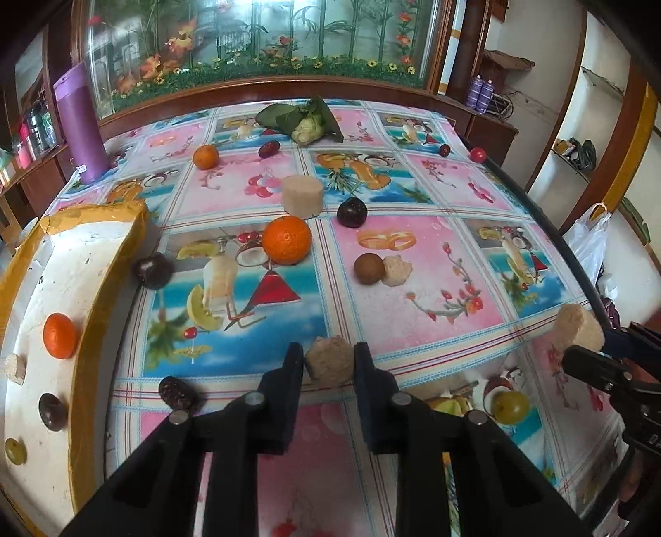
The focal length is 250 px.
The date at <179, 393> lies at roughly 4.2 inches from the camera.
The beige cylinder at <303, 196> lies at roughly 7.6 inches from the camera.
The small beige sugarcane chunk at <329, 360> lies at roughly 4.4 inches from the camera.
The brown ball at <369, 269> lies at roughly 6.5 inches from the camera.
The spot at <343, 351> lies at roughly 4.5 inches from the camera.
The spot at <504, 146> lies at roughly 42.2 inches from the camera.
The Euclidean distance from the spot at <343, 351> to the brown ball at <369, 269> measures 2.7 inches.
From the camera's viewpoint, the closer of the spot at <167, 97> and the spot at <160, 247> is the spot at <160, 247>.
